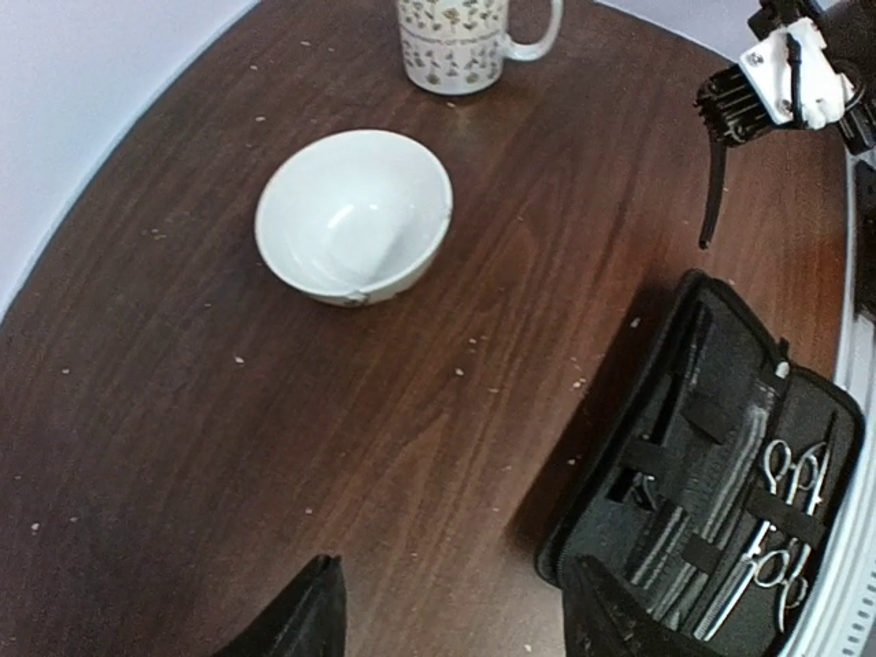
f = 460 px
**right of the claw: the black case near (674, 498)? True or false?**
true

**Is the gripper lined up with the white bowl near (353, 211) to within 5 cm? True or false?**
false

**Estimate the camera's range to the white bowl.**
The white bowl sits about 30.6 cm away.

**How much approach distance remains between the fingertips and the black case near (674, 498)?**
The black case near (674, 498): 12.6 cm.

